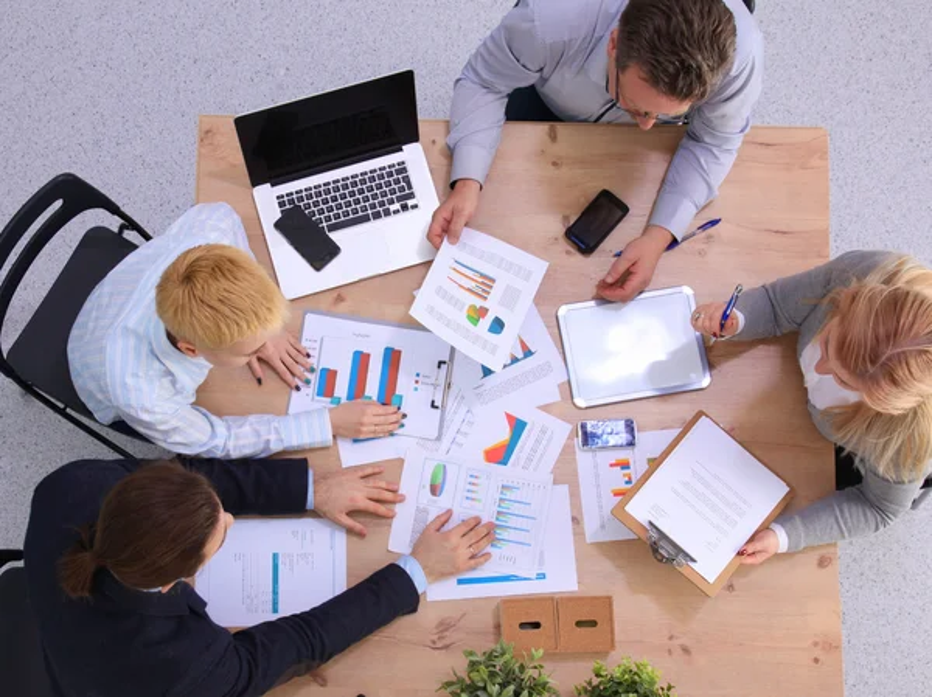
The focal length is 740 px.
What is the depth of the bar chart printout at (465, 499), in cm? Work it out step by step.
Opposite edges: (398, 506), (543, 540)
True span across the line of sight: about 26.7 cm
Span in the image = sqrt((543 - 398)^2 + (540 - 506)^2) = 149 px
Distance from the camera = focal length * true span / span in the image = 740 * 26.7 / 149 = 132.6 cm
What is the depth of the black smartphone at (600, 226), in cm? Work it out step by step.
Opposite edges: (618, 197), (574, 247)
True span across the line of sight: about 12.7 cm
Span in the image = sqrt((618 - 574)^2 + (247 - 197)^2) = 67 px
Distance from the camera = focal length * true span / span in the image = 740 * 12.7 / 67 = 140.3 cm
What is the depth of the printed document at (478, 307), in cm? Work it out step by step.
Opposite edges: (502, 240), (452, 346)
True span across the line of sight: about 21.4 cm
Span in the image = sqrt((502 - 452)^2 + (346 - 240)^2) = 117 px
Distance from the camera = focal length * true span / span in the image = 740 * 21.4 / 117 = 135.4 cm
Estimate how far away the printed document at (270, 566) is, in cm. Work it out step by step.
Opposite edges: (194, 578), (347, 578)
True span across the line of sight: about 26.3 cm
Span in the image = 347 - 194 = 153 px
Distance from the camera = focal length * true span / span in the image = 740 * 26.3 / 153 = 127.2 cm
